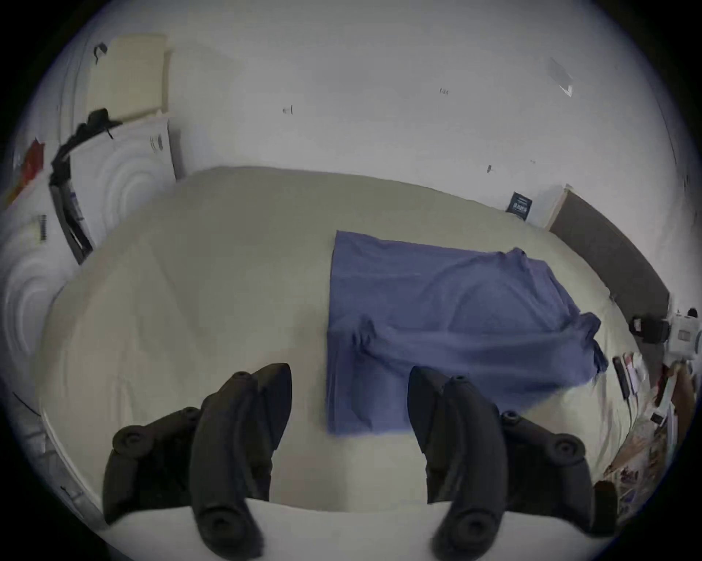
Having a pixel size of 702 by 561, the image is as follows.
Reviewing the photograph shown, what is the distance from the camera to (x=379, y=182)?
2.589ft

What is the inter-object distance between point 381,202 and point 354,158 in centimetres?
37.7

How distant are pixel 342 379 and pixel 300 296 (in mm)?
133

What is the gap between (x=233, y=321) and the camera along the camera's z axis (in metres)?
0.24

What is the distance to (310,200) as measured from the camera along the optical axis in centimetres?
54.1

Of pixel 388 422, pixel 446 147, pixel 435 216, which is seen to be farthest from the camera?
pixel 446 147

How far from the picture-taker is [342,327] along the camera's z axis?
25.8 centimetres

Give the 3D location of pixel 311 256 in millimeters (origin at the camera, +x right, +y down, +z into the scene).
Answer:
(-70, -43, 357)

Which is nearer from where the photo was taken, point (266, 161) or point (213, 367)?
point (213, 367)

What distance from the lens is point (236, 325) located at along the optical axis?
0.24m

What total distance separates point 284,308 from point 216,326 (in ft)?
0.32

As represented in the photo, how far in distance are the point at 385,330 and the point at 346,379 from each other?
8.4cm

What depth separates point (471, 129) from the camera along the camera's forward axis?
0.67 meters

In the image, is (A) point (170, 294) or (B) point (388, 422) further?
(A) point (170, 294)

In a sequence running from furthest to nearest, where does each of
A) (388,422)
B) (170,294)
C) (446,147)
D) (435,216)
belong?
(446,147)
(435,216)
(170,294)
(388,422)

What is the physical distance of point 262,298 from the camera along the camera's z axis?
0.905 ft

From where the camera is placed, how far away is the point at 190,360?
0.19 meters

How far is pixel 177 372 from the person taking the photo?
6.84 inches

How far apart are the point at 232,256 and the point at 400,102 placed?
2.825 feet

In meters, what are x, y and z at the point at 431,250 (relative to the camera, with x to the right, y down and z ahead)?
(0.163, -0.064, 0.400)

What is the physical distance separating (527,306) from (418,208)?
43.6cm

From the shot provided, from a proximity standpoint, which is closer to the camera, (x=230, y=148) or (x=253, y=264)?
(x=253, y=264)

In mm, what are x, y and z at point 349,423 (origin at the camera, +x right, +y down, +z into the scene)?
(-2, 142, 177)
